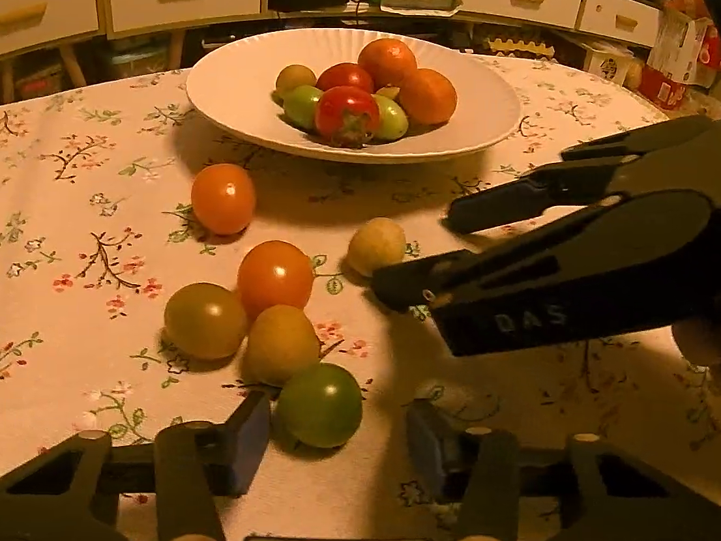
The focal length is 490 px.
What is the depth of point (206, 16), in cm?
98.8
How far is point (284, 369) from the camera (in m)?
0.160
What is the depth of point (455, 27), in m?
1.207
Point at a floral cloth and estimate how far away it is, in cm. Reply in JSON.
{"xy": [10, 253], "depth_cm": 20.8}
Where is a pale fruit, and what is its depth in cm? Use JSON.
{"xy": [379, 244], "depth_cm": 20.3}
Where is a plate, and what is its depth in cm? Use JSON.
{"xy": [231, 82], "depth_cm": 29.2}
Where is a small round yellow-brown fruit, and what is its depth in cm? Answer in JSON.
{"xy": [281, 338], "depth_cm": 16.1}
